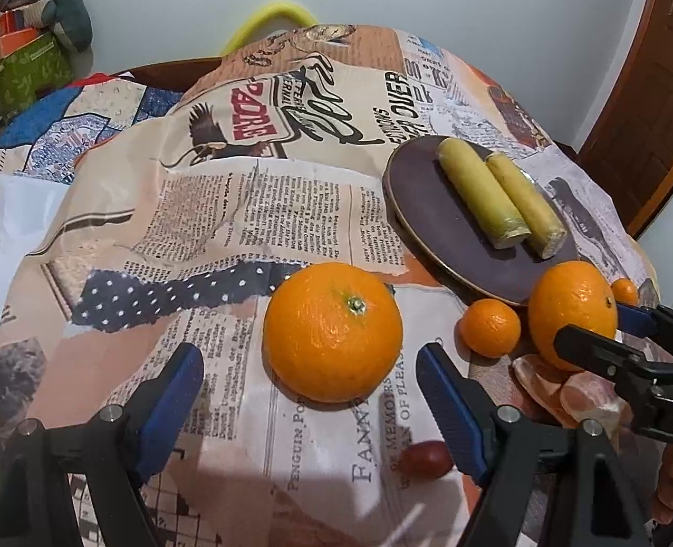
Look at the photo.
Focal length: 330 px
Operator: What is the depth value of the spot at [585, 232]? Use centimeters. Roughly is fine. Answer in JSON.
Robot: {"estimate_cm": 28}
Operator: In terms of distance from the camera, by what margin does the spot at [194, 193] exceed the spot at [250, 375]? Use centimeters. Roughly is fine. Answer in JSON.
Robot: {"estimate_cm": 8}
Operator: How much distance lies between the spot at [418, 147] and the spot at [585, 232], point to point? Use centimeters. Roughly is fine. Answer in JSON.
Robot: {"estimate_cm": 22}
Operator: Of the two, the spot at [548, 271] and the spot at [202, 42], which is closest to the camera? Answer in JSON.
Robot: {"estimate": "spot at [548, 271]"}
Operator: In this picture, how far from the camera is the spot at [208, 24]? Use centimeters. Roughly is fine. Answer in JSON.
Robot: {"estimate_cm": 98}
Operator: I need to know if the spot at [418, 147] is closer than 12 centimeters to the camera. Answer in JSON.
Robot: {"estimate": false}
